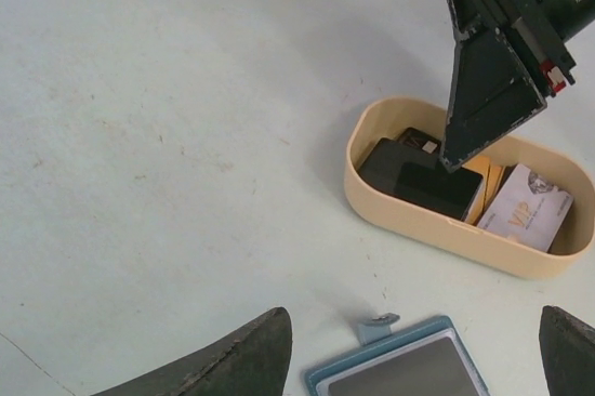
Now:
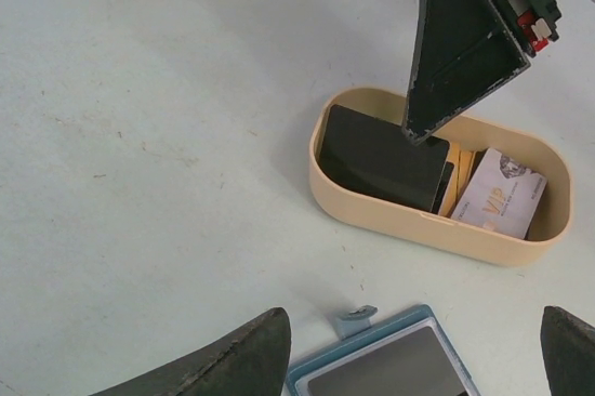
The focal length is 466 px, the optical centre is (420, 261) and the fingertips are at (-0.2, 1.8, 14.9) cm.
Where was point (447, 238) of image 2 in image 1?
[472, 247]
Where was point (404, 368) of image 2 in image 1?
[422, 376]
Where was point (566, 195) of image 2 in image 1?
[591, 213]
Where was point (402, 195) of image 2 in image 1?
[433, 203]
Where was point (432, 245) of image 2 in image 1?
[458, 252]
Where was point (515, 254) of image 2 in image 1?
[538, 267]
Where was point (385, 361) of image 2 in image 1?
[404, 369]
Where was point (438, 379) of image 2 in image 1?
[455, 389]
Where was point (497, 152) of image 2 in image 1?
[526, 168]
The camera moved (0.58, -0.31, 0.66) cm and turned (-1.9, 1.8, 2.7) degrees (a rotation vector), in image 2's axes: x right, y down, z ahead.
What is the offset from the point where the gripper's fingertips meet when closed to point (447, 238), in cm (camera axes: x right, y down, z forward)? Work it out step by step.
Match in image 1: (472, 247)
Lens distortion: small
Corrected for the turn = (472, 247) rotated by (1.9, -1.8, -2.7) degrees = (456, 229)
Disparity in x = 456 - 447 = 9 px, too small to triangulate
Estimated depth ≈ 32.3 cm
Right of the camera = (x - centre x) · depth / focal length = (447 - 420) · 32.3 / 466 = 1.9 cm
Down from the camera = (y - centre y) · depth / focal length = (238 - 261) · 32.3 / 466 = -1.6 cm
From the fingertips = (right, down, depth) - fingertips = (1.9, -1.6, 32.3) - (-0.2, 1.8, 14.9) = (2.1, -3.4, 17.4) cm
Between the fingers? no
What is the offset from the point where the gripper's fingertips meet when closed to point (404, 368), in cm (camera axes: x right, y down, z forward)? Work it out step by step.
Match in image 1: (422, 376)
Lens distortion: small
Corrected for the turn = (422, 376) rotated by (1.9, -1.8, -2.7) degrees = (412, 360)
Disparity in x = 412 - 404 = 8 px, too small to triangulate
Estimated depth ≈ 28.8 cm
Right of the camera = (x - centre x) · depth / focal length = (404 - 420) · 28.8 / 466 = -1.0 cm
Down from the camera = (y - centre y) · depth / focal length = (368 - 261) · 28.8 / 466 = 6.6 cm
From the fingertips = (right, down, depth) - fingertips = (-1.0, 6.6, 28.8) - (-0.2, 1.8, 14.9) = (-0.8, 4.8, 13.9) cm
Between the fingers? no
